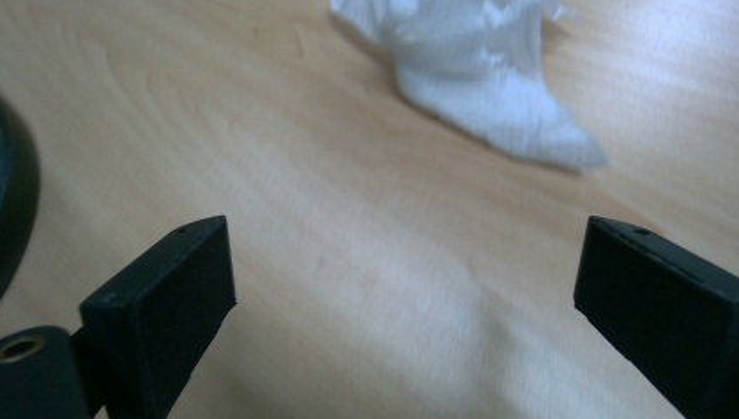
<question>Camera-to-spot at (354, 197) range?</question>
<answer>approx. 15.4 cm</answer>
<question>What distance separates the spot at (50, 220) from the camera?</question>
<answer>approx. 15.3 cm</answer>
<question>Camera-to-tissue @ (490, 78) range?</question>
<answer>approx. 16.9 cm</answer>
<question>Based on this photo, what's the distance between the spot at (354, 197) and the tissue @ (490, 78)?</question>
<answer>approx. 8.1 cm</answer>
<question>How much distance separates the camera from the spot at (92, 135)?</question>
<answer>approx. 17.0 cm</answer>
